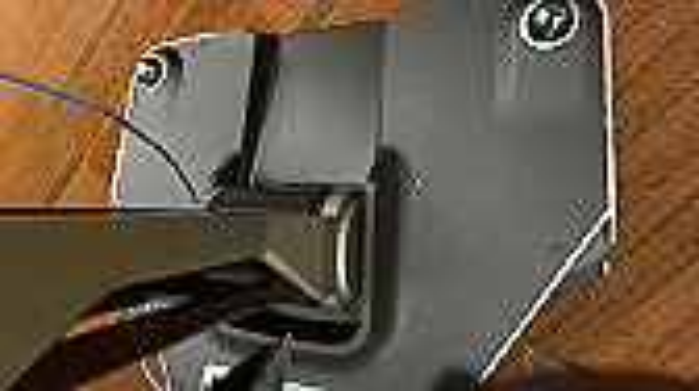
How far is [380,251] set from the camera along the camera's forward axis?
404 millimetres

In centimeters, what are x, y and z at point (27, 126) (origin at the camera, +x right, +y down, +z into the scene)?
(-88.7, -19.0, 103.4)

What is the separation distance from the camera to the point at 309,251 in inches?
13.43

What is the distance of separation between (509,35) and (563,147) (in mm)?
135

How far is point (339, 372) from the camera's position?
40.4 cm

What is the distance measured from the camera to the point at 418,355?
39.0cm

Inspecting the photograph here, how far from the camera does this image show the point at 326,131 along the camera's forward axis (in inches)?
19.70

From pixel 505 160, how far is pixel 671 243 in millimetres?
352

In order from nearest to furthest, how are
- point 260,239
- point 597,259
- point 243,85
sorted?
1. point 260,239
2. point 597,259
3. point 243,85

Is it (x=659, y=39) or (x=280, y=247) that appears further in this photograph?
(x=659, y=39)

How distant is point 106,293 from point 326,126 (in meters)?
0.36

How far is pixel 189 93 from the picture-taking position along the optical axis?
55.1 cm

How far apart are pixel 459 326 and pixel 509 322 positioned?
0.158 feet

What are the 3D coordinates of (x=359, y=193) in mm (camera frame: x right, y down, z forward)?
(12, -2, 405)

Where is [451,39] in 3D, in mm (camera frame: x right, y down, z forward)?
(117, -178, 427)

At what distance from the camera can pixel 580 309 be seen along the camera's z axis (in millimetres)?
587

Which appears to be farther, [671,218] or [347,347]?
[671,218]

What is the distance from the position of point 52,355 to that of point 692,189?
0.71 m

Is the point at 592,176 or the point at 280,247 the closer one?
the point at 280,247

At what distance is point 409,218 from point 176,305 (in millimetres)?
250

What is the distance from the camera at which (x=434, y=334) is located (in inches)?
15.26

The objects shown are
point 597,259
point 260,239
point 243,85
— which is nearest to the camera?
point 260,239

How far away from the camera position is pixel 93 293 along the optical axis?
173 mm
